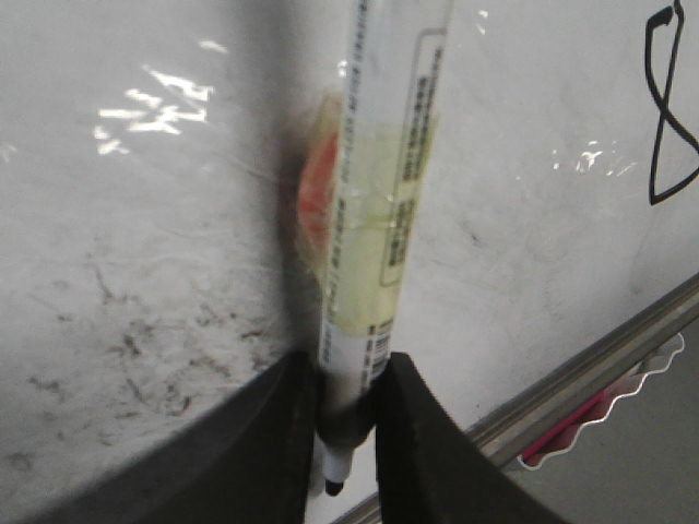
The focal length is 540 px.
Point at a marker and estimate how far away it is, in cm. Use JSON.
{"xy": [397, 38], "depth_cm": 7.4}
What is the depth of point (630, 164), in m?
0.18
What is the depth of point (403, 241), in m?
0.10
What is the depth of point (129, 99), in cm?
8.9
